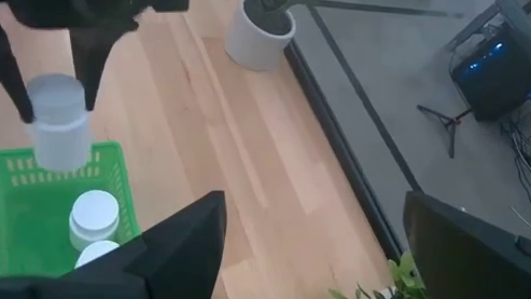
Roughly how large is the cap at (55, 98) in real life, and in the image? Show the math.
Real span ≈ 3.8 cm
Edge pixels: (53, 73), (58, 124)
Span in pixels = √((58 - 53)² + (124 - 73)²) = 51 px
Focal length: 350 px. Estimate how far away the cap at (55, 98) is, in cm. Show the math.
Distance = focal length · real span / span in pixels = 350 · 3.8 / 51 = 26.1 cm
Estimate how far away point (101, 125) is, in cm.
40.9
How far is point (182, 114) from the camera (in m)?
0.467
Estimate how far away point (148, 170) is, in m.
0.410
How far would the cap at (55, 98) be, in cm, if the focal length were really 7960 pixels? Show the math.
Distance = focal length · real span / span in pixels = 7960 · 3.8 / 51 = 593.1 cm
